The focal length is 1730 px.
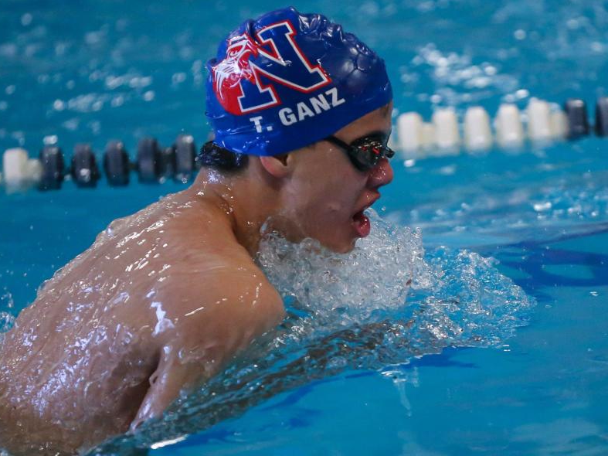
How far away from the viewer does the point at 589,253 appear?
664 cm

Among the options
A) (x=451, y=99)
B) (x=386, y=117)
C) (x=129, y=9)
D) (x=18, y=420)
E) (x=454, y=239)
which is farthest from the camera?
(x=129, y=9)

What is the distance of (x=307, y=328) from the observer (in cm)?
483

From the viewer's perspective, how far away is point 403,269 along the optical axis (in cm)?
558

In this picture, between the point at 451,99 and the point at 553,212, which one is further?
the point at 451,99

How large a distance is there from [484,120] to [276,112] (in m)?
6.51

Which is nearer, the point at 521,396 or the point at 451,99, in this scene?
the point at 521,396

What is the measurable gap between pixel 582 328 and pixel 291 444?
1327 mm

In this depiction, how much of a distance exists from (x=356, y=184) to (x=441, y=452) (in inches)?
43.6

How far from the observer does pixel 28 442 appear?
397 cm

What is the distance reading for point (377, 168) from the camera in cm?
470

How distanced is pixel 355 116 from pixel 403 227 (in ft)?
4.42

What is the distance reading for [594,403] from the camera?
415cm

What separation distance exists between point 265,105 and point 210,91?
0.28 metres

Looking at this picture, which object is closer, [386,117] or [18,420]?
[18,420]

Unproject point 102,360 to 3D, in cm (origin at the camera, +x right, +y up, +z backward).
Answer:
(-45, -29, -381)

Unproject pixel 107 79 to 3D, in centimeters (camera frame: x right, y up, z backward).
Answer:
(-160, 121, -1407)

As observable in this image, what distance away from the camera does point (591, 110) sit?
40.5 feet

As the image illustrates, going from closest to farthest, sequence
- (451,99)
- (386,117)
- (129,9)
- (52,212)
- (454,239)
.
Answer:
1. (386,117)
2. (454,239)
3. (52,212)
4. (451,99)
5. (129,9)

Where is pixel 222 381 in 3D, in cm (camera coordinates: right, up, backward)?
(-19, -35, -396)

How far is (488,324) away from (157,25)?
10.7m

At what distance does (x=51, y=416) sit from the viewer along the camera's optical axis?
3.90 metres

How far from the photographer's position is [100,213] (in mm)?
9715
